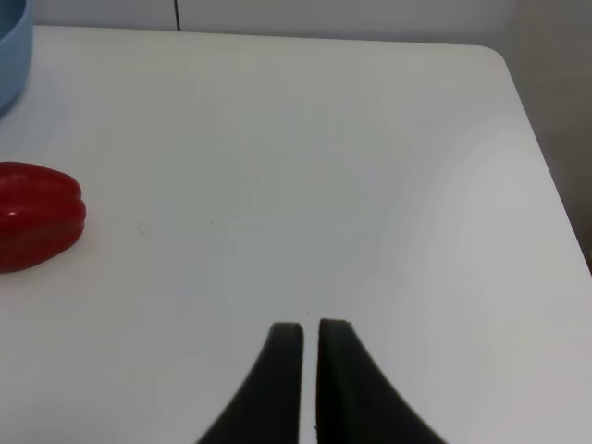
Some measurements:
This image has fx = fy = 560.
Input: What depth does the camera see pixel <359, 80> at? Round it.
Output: I'd say 0.59 metres.
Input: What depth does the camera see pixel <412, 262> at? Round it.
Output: I'd say 0.43 metres.
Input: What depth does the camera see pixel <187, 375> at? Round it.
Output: I'd say 0.37 metres.
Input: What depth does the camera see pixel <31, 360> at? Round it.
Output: I'd say 0.38 metres.
